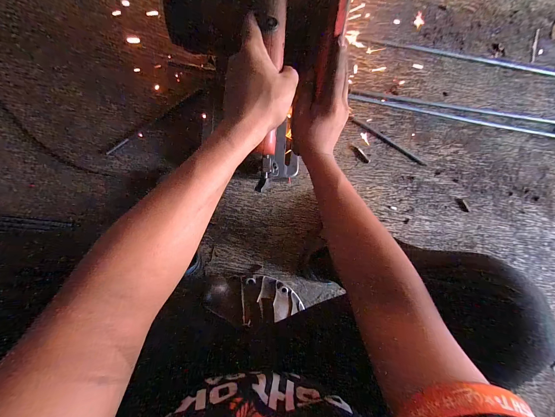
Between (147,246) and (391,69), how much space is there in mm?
824

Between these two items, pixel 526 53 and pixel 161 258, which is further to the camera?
pixel 526 53

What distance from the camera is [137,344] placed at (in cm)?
20.1

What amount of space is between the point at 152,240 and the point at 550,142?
46.56 inches

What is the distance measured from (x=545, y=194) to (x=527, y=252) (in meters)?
0.198

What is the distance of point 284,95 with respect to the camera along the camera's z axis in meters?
0.259

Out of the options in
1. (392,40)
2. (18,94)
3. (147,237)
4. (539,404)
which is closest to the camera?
(147,237)

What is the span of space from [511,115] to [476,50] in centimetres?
23.9

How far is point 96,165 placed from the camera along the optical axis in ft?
1.998

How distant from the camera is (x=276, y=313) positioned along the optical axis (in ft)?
1.916

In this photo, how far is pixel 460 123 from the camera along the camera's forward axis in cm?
75.3

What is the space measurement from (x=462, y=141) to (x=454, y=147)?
3.3 centimetres

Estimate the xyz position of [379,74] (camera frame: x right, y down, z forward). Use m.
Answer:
(0.307, -0.402, 0.714)

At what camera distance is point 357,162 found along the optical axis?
2.348 feet

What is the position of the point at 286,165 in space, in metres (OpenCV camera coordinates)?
(0.024, -0.111, 0.617)

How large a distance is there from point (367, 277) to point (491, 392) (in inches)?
5.50

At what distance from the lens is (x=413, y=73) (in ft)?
2.400

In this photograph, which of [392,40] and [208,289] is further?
[392,40]

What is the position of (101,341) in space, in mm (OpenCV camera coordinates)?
(-128, 97, 174)

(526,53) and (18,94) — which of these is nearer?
(18,94)

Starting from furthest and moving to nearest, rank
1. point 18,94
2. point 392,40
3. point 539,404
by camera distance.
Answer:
1. point 539,404
2. point 392,40
3. point 18,94

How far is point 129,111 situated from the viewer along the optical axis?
62.1 centimetres

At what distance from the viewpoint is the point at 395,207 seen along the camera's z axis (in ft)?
2.400
